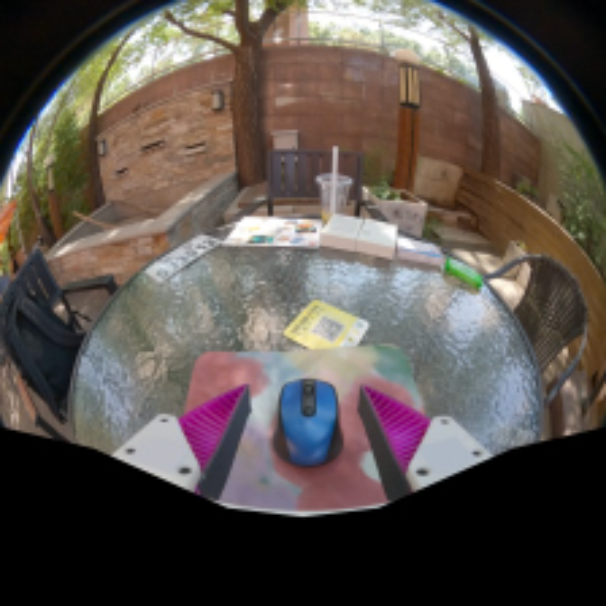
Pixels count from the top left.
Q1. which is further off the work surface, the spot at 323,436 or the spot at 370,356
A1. The spot at 323,436

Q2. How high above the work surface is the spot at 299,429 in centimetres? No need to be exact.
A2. 4 centimetres

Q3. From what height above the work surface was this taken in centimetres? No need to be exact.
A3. 23 centimetres

